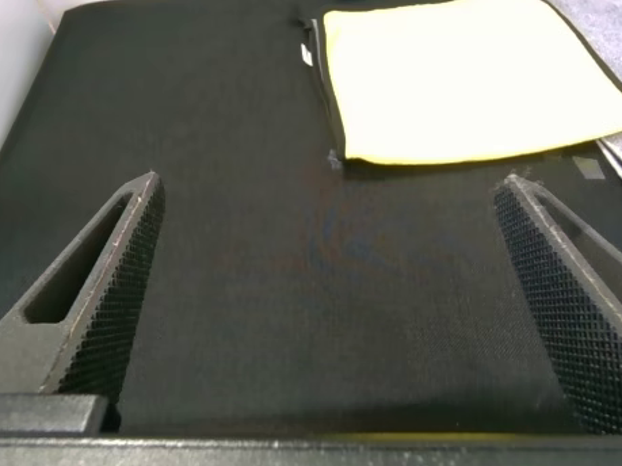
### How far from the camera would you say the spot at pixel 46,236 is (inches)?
Maybe 15.1 in.

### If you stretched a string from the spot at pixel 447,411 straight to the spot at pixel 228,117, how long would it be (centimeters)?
I'd say 36.0 cm.

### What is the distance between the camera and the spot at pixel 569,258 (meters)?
0.091 m or so.

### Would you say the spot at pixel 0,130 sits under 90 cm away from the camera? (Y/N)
Y

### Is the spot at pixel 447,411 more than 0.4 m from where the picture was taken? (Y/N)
N

